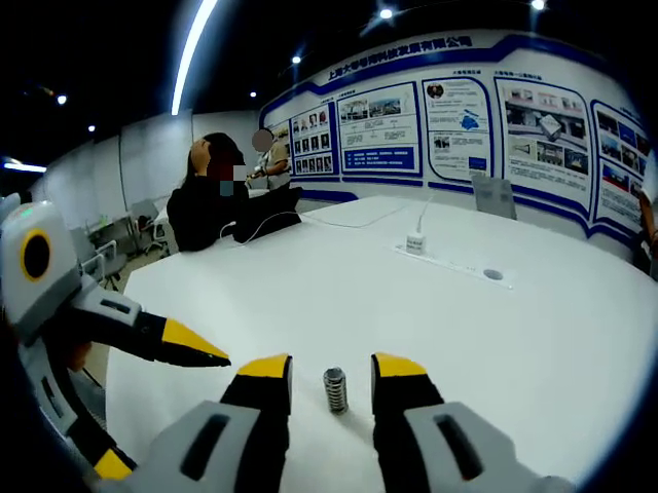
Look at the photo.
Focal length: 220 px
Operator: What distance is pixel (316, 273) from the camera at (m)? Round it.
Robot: 0.38 meters from the camera.
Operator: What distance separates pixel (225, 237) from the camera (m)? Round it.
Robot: That's 0.64 meters.
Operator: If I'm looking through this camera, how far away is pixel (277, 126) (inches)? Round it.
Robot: About 141 inches.
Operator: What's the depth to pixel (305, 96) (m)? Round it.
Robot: The depth is 2.75 meters.
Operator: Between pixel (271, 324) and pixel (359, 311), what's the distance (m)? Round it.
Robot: About 0.12 meters, straight-line.
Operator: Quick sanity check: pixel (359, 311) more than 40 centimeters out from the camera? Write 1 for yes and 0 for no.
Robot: 0
